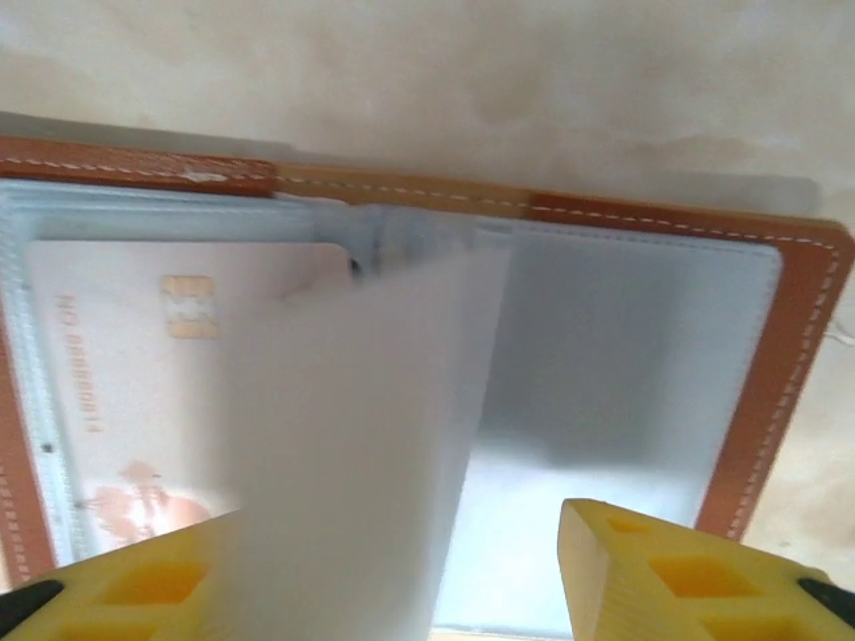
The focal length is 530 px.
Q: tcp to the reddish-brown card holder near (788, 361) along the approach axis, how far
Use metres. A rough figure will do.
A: That'd be 0.02 metres.
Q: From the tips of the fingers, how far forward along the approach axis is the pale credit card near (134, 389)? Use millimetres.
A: Looks like 16 millimetres.
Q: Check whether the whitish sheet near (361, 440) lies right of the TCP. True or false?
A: false
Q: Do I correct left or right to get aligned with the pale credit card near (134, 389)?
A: My answer: left.
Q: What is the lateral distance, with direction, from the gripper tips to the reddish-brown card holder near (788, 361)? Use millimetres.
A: It comes to 73 millimetres to the right.
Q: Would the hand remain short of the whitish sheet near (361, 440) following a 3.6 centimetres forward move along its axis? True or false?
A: false
